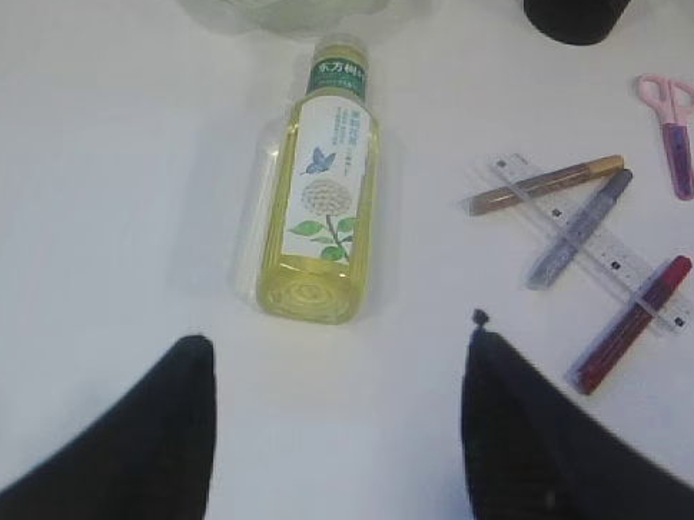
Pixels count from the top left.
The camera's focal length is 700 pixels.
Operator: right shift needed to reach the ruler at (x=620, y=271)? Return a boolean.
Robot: true
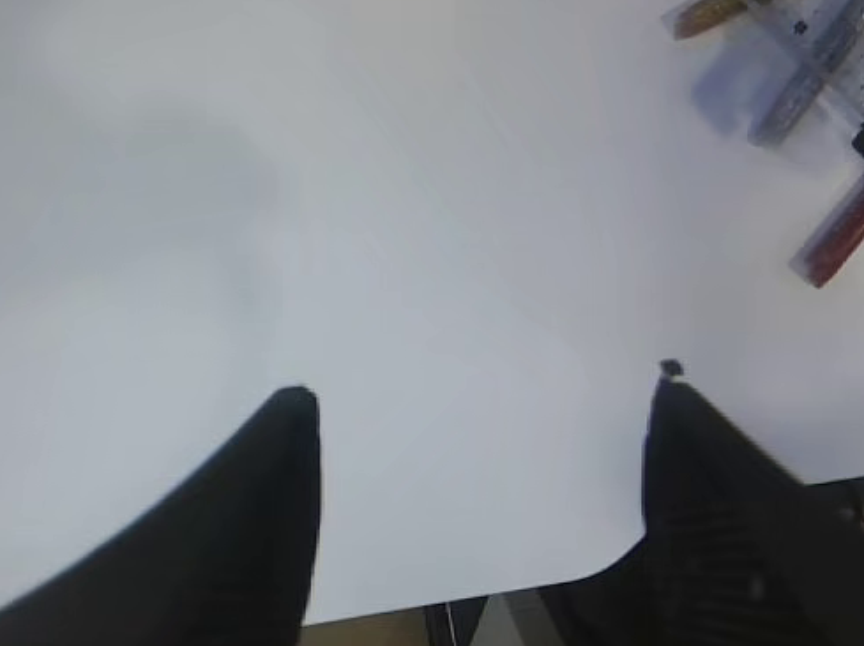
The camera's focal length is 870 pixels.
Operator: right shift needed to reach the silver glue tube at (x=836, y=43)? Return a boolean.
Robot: true
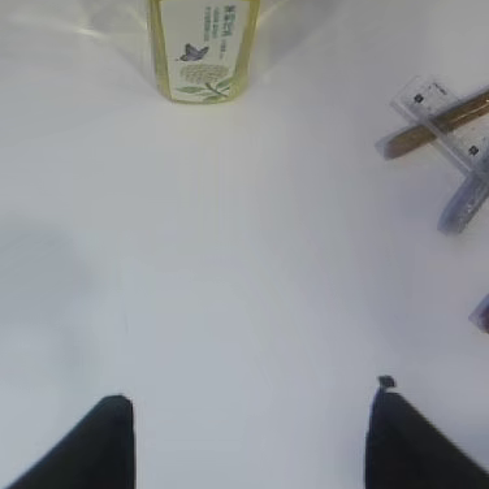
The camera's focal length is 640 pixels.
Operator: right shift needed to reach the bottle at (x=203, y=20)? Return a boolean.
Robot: false
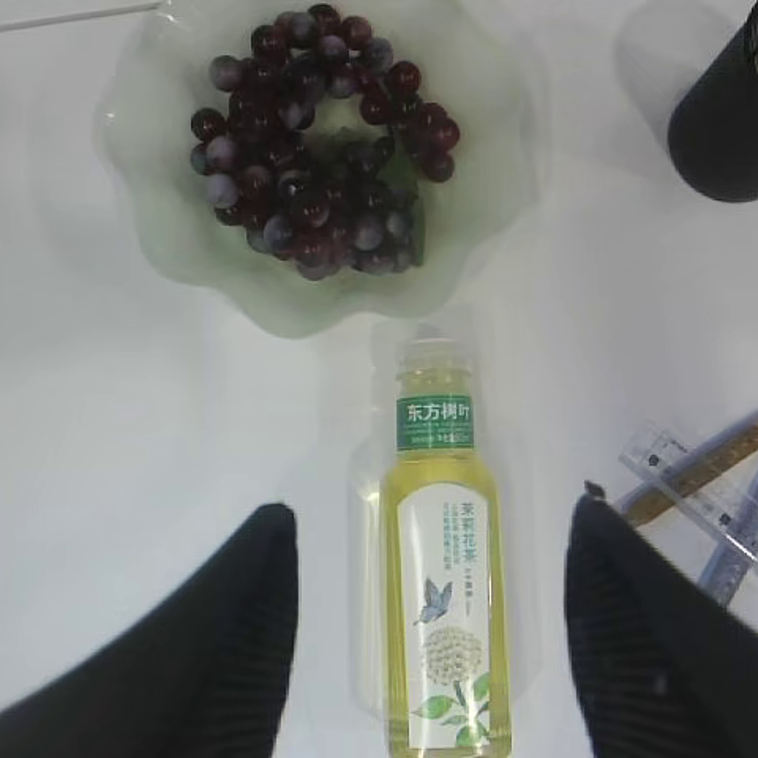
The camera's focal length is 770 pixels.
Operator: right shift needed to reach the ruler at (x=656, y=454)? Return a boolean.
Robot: true
